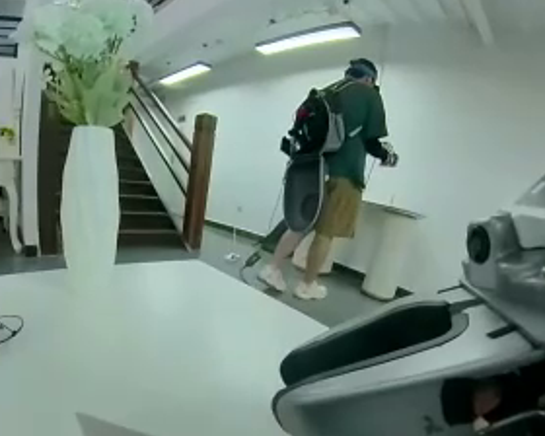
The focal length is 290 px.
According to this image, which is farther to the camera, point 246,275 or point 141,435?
point 246,275

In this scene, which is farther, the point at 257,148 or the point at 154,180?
the point at 257,148

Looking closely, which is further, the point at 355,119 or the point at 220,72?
the point at 220,72

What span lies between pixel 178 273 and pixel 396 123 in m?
2.941

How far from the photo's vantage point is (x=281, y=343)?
32.0 cm

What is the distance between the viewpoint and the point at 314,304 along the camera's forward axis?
2.063 meters

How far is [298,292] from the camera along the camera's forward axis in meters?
2.151

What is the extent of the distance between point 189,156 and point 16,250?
189.7 centimetres

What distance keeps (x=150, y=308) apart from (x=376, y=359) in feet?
0.966

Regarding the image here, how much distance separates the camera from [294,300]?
2.056 metres

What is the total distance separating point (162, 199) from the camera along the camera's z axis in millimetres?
3242

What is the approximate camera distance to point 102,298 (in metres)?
0.325

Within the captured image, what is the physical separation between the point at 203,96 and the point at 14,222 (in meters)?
3.489

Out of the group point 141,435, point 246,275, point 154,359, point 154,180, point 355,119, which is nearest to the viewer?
point 141,435

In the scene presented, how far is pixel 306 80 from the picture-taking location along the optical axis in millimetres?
3566

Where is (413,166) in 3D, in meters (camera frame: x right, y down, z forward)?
(1.259, -0.503, 2.780)

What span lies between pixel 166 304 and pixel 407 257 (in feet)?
8.893

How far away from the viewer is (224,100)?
433.2cm

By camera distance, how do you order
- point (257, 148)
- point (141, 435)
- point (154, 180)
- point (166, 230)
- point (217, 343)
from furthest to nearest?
1. point (257, 148)
2. point (154, 180)
3. point (166, 230)
4. point (217, 343)
5. point (141, 435)

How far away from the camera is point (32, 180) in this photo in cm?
174.4

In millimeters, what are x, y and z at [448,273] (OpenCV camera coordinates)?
(1498, 375, 2439)

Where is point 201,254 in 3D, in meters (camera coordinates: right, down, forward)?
(-0.659, 0.321, 2.745)

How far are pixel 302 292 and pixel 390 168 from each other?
154.3cm
